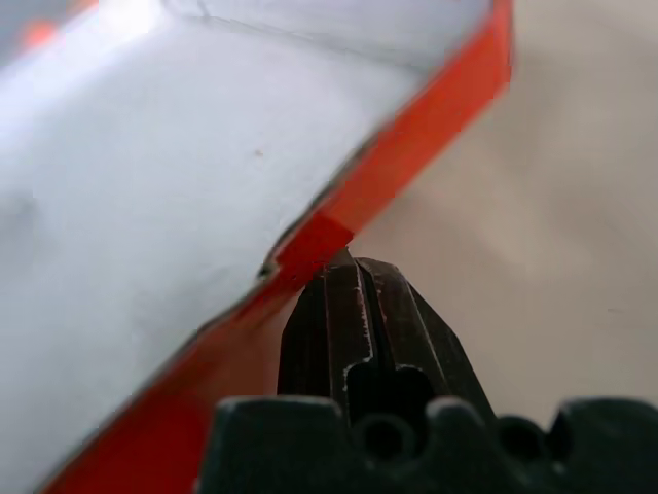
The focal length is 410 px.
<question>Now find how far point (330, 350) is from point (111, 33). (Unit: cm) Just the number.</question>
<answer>26.6</answer>
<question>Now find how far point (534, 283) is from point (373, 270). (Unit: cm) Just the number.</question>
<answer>4.7</answer>
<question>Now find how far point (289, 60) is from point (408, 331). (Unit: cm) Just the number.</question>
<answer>13.8</answer>
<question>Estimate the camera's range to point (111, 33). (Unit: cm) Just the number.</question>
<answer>24.3</answer>
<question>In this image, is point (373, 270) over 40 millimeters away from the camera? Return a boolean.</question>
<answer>true</answer>
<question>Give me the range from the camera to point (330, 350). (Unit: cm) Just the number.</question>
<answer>6.2</answer>
